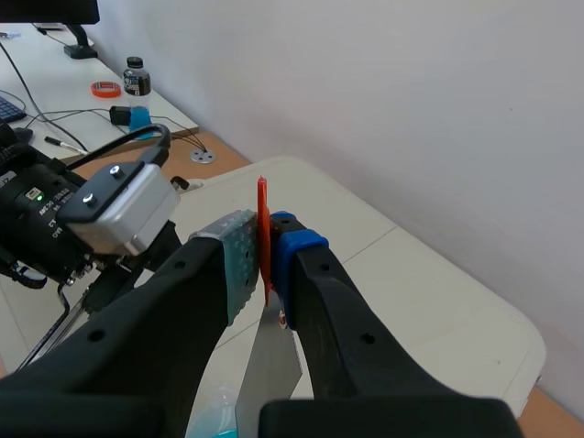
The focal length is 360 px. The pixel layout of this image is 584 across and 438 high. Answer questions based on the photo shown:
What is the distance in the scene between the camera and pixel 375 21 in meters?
0.655

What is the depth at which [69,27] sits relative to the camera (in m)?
1.394

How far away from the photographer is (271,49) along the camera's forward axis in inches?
33.81

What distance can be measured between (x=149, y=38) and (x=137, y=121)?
37.5 cm

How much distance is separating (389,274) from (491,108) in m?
0.320

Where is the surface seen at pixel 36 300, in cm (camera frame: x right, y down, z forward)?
(-29.4, 9.3, 41.2)

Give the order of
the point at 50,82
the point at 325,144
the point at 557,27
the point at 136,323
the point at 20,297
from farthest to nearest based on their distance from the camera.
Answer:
1. the point at 50,82
2. the point at 325,144
3. the point at 557,27
4. the point at 20,297
5. the point at 136,323

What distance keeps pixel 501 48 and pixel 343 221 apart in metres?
0.361

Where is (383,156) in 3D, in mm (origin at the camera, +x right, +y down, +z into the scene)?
(193, -133, 753)

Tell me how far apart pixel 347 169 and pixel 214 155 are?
0.449 metres

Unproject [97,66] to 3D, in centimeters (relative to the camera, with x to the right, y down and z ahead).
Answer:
(-75.9, -59.6, 139.1)

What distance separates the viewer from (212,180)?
0.635 meters

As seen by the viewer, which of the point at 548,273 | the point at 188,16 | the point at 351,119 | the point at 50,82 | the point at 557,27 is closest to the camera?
the point at 557,27

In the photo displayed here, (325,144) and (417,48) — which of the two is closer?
(417,48)

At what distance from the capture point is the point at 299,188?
26.24 inches

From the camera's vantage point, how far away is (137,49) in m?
1.318

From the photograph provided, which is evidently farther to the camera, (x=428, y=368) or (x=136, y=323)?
(x=428, y=368)

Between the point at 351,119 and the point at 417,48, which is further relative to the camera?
the point at 351,119

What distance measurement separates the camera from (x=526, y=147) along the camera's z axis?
0.557 metres

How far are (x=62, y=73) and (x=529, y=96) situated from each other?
1455mm

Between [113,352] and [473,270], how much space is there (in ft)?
2.491

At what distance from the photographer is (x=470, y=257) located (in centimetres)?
70.1

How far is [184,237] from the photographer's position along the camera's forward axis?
0.525 metres
